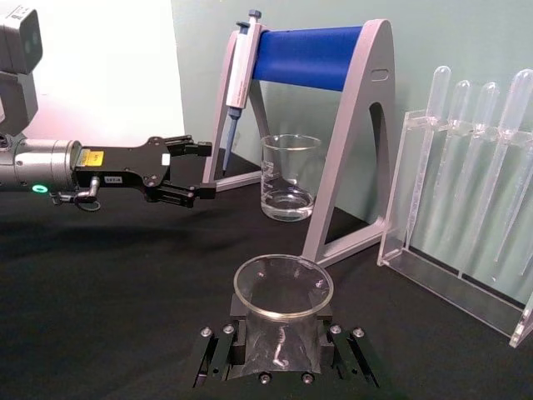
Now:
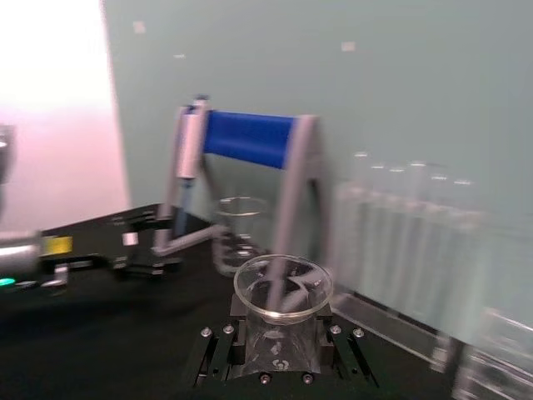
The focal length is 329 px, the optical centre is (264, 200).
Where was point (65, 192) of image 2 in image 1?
[128, 131]
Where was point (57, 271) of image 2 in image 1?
[90, 185]
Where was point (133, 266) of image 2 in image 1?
[165, 185]
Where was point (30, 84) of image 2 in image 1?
[96, 19]
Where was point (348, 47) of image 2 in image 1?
out of view
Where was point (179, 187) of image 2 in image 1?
[228, 117]
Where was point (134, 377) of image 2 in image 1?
[162, 300]
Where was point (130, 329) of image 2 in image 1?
[166, 255]
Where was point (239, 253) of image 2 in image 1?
[288, 197]
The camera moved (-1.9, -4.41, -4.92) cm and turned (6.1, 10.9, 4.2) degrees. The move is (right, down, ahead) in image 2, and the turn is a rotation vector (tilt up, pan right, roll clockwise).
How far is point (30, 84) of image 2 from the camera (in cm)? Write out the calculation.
Match in image 1: (96, 19)
Lens distortion: small
Without the rotation = (96, 19) rotated by (-6.1, -10.9, -4.2) degrees = (6, 58)
Parallax in y = 58 - 84 = -26 px
Pixels from centre = 58 - 200 = -142 px
Depth = (focal length * move down - pixels from centre * move ahead) / parallax = (329 * (-4.41) - (-142) * (-4.92)) / (-26) = (-1450.89 - 698.64) / (-26) = -2149.53 / (-26) = 82.7 cm
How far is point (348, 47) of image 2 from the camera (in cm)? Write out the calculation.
Match in image 1: out of view, so can't triangulate
Estimated depth ~ 43.6 cm
